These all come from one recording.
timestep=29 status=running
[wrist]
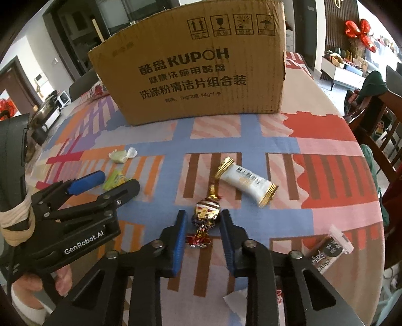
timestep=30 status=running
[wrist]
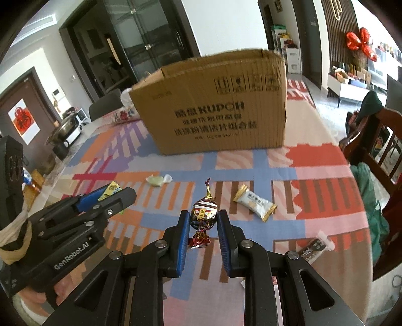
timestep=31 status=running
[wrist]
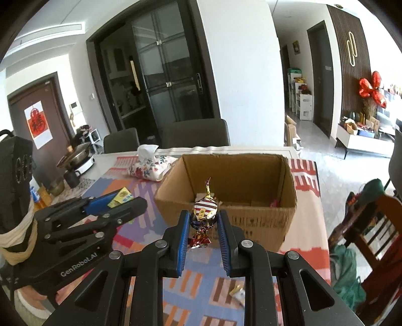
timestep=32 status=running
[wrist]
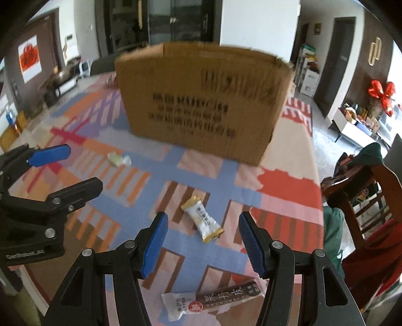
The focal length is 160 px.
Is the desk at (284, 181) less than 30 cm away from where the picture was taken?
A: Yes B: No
A: Yes

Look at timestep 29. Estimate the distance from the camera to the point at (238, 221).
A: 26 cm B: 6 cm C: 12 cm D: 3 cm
C: 12 cm

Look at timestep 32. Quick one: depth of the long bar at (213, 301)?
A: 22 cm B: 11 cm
B: 11 cm

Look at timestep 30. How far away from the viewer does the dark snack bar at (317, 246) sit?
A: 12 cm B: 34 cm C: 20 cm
A: 12 cm

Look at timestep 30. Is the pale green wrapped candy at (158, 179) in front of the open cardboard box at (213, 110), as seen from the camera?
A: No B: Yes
A: No

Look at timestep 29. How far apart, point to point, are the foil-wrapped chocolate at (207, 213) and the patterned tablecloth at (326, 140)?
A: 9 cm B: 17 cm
B: 17 cm

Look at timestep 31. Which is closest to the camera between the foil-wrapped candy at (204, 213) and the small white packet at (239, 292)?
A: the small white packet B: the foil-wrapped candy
B: the foil-wrapped candy

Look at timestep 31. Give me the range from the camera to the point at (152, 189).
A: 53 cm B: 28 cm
A: 53 cm

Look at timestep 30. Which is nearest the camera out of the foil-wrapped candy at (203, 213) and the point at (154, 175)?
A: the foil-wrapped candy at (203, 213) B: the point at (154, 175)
A: the foil-wrapped candy at (203, 213)

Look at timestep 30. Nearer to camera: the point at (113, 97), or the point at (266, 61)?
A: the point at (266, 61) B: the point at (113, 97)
A: the point at (266, 61)

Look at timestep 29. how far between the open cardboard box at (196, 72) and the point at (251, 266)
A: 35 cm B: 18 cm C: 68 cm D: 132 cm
B: 18 cm

